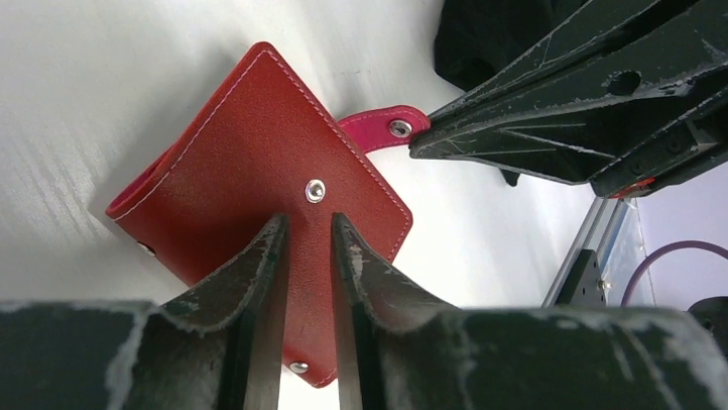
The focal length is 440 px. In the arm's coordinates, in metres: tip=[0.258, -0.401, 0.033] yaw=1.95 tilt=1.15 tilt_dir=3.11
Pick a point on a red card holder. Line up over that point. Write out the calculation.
Red card holder: pixel (263, 142)
Spot straight below the gripper: (263, 222)
Gap right in the picture: about -0.015 m
Gap up in the picture: about 0.027 m
Picture right, in the arm's axes = (cos(yaw), sin(yaw)) = (cos(1.95), sin(1.95)) = (-0.370, 0.929)
Picture up, in the arm's axes = (-sin(yaw), cos(yaw)) = (-0.929, -0.370)
Move = gap right * picture right + gap up * picture up = -0.015 * (-0.370, 0.929) + 0.027 * (-0.929, -0.370) = (-0.020, -0.024) m
Goal = tip + move = (0.258, -0.401) + (-0.020, -0.024) = (0.238, -0.425) m
Distance to move = sqrt((-0.020)^2 + (-0.024)^2) = 0.031 m
Already lined up (within 0.02 m)? 0.031 >= 0.02, so no
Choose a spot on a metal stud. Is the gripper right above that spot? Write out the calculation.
Metal stud: pixel (317, 190)
Spot straight below the gripper: (263, 222)
Gap right in the picture: about 0.010 m
Gap up in the picture: about 0.012 m
Picture right, in the arm's axes = (cos(yaw), sin(yaw)) = (cos(1.95), sin(1.95)) = (-0.370, 0.929)
Picture up, in the arm's axes = (-sin(yaw), cos(yaw)) = (-0.929, -0.370)
Move = gap right * picture right + gap up * picture up = 0.010 * (-0.370, 0.929) + 0.012 * (-0.929, -0.370) = (-0.015, 0.005) m
Goal = tip + move = (0.258, -0.401) + (-0.015, 0.005) = (0.243, -0.396) m
Distance to move = sqrt((-0.015)^2 + 0.005^2) = 0.016 m
Lined up (within 0.02 m)? 0.016 < 0.02, so yes
